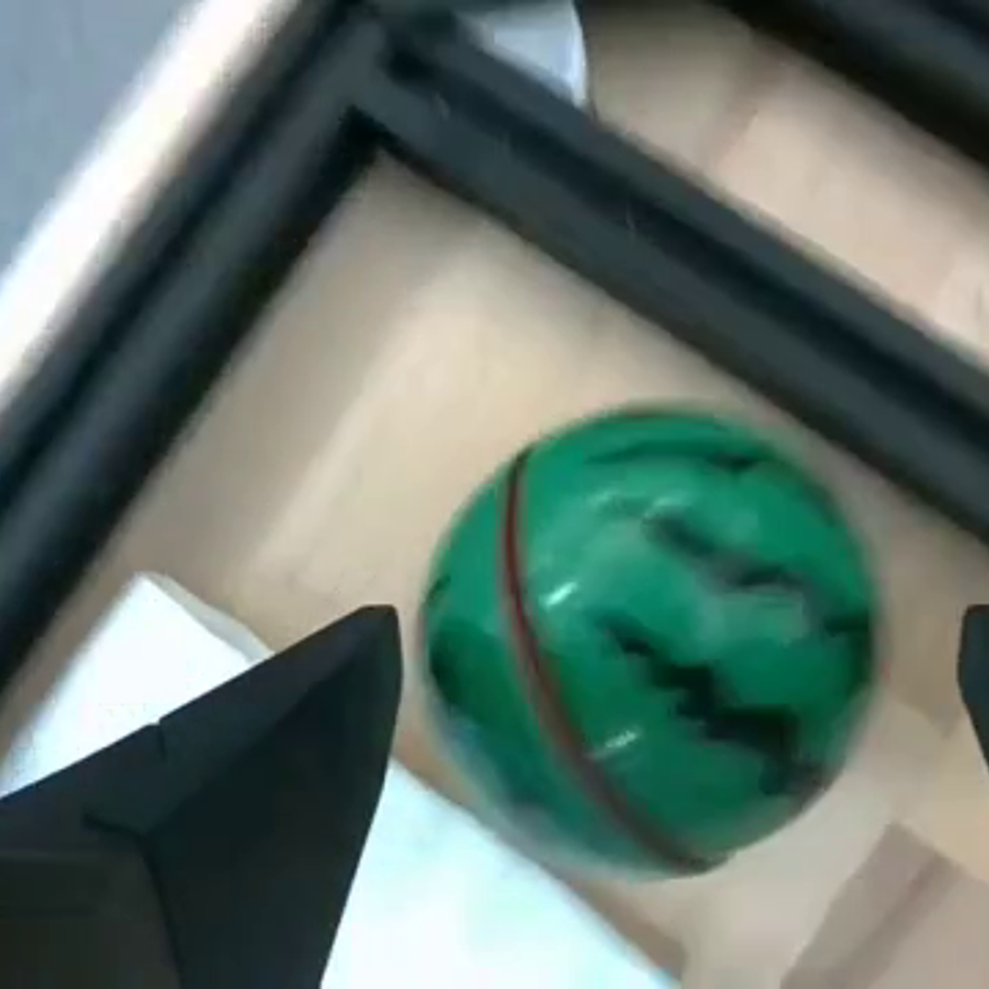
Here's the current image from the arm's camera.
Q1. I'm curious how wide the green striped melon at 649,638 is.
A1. Approximately 6.0 cm

